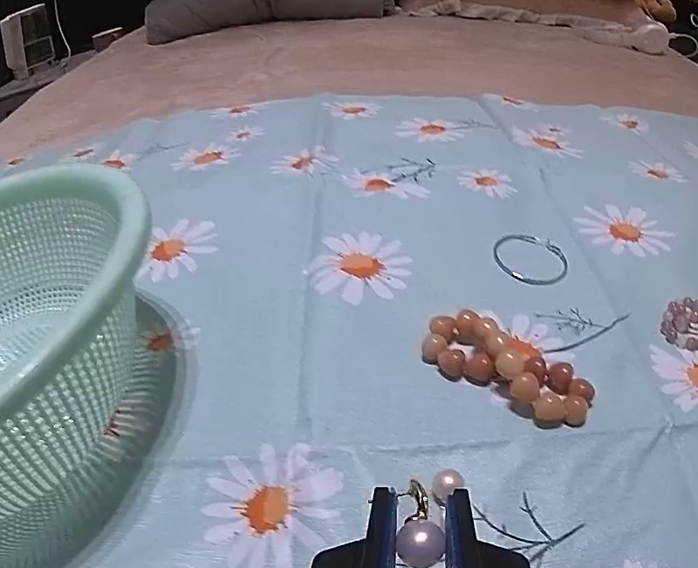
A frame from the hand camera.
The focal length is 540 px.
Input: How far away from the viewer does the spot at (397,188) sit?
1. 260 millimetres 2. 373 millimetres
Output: 2
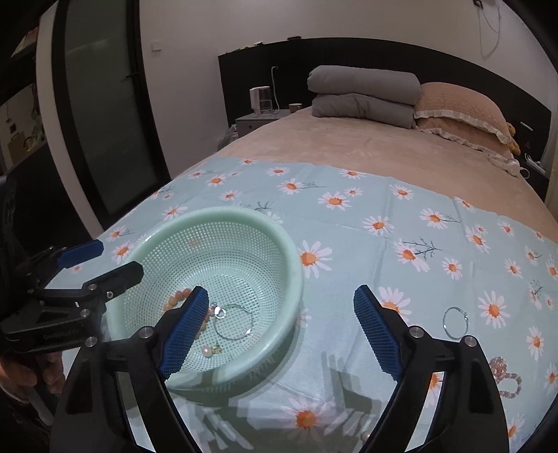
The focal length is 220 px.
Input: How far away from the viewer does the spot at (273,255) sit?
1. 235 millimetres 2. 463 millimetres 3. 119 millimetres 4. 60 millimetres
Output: 1
